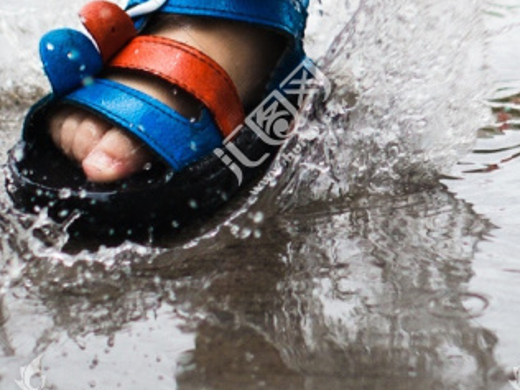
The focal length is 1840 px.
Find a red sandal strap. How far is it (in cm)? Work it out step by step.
Position in the image: (186, 76)
Edge pixels: (130, 41), (242, 109)
Span in pixels = sqrt((242 - 130)**2 + (109 - 41)**2) = 131 px
Real span ~ 5.0 cm
Distance from the camera = focal length * real span / span in pixels = 1840 * 5.0 / 131 = 70.2 cm
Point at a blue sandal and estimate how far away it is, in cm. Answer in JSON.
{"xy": [168, 135], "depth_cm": 69.2}
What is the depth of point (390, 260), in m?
0.67
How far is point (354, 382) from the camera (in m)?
0.60
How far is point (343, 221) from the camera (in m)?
0.70
